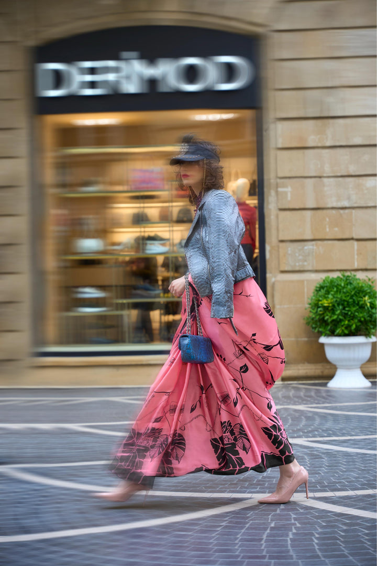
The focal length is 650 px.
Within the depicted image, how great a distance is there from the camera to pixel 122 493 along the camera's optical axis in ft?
11.5

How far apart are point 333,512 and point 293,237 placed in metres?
4.98

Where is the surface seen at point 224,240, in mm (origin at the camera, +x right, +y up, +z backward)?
(186, 218, -3336)

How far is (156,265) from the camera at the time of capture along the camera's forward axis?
859cm

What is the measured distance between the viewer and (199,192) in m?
3.62

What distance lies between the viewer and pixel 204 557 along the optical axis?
9.25 feet

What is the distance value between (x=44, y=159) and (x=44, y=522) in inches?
240

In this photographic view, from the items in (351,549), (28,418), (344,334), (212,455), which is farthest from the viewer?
(344,334)

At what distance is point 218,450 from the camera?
342 cm

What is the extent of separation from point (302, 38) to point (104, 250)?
3.65 metres

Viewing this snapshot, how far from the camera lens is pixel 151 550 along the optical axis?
2.91m

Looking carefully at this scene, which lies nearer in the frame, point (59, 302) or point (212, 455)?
point (212, 455)

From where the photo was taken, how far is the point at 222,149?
8.46m

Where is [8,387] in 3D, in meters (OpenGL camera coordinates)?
(-2.24, -1.29, -8.13)

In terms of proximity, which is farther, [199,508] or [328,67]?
[328,67]

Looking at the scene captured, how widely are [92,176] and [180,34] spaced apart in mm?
2120

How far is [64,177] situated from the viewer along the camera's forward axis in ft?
28.5

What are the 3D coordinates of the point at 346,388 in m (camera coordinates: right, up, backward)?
(1.78, -1.19, -7.35)

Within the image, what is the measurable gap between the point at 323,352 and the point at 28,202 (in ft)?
13.6

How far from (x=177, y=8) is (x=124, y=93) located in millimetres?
1221

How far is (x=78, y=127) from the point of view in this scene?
8523 millimetres

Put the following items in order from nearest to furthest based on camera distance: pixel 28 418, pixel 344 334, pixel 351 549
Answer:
1. pixel 351 549
2. pixel 28 418
3. pixel 344 334

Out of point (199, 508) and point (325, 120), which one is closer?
point (199, 508)
